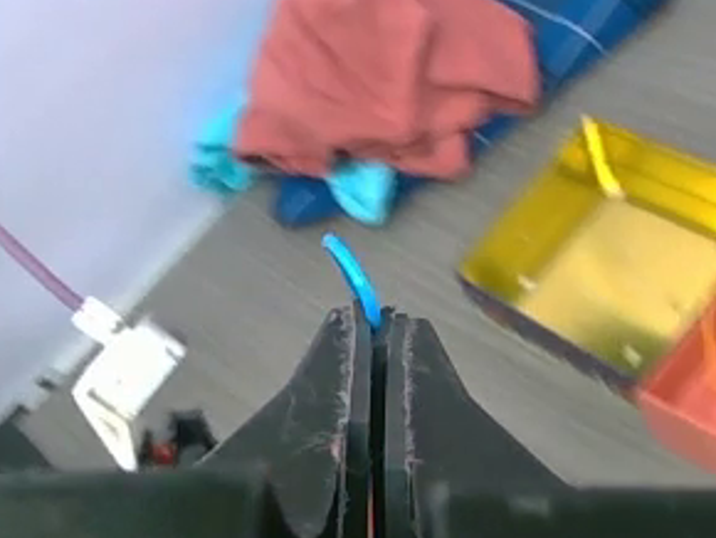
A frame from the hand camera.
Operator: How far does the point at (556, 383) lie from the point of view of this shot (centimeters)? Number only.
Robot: 67.4
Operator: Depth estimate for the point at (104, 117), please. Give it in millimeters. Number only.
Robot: 860
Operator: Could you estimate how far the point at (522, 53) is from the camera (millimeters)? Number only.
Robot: 798
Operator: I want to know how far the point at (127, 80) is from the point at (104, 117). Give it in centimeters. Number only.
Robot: 3.8
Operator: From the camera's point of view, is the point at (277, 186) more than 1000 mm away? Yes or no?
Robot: No.
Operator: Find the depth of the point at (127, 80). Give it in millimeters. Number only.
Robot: 859
